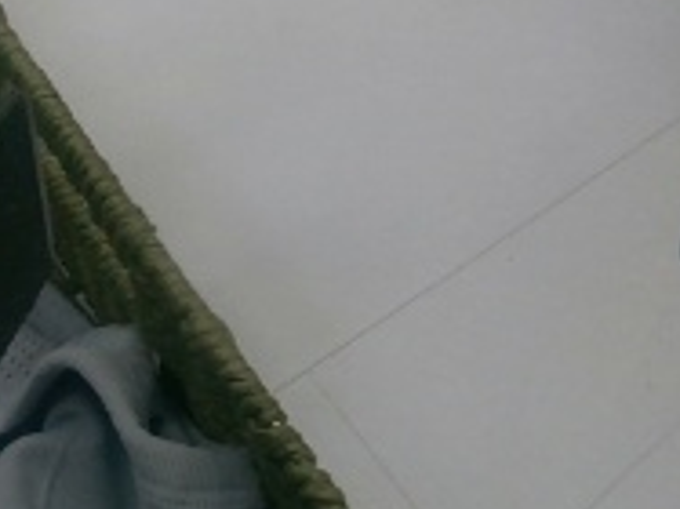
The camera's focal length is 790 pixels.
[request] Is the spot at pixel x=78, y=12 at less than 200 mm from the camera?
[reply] no
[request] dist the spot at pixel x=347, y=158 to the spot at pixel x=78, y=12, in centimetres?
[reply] 15 cm
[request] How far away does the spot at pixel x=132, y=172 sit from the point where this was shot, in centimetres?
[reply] 31 cm
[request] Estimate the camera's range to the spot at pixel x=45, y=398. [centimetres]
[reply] 21 cm
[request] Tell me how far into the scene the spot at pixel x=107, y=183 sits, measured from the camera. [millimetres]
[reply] 168 mm
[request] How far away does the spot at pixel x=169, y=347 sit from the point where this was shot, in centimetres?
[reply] 18 cm
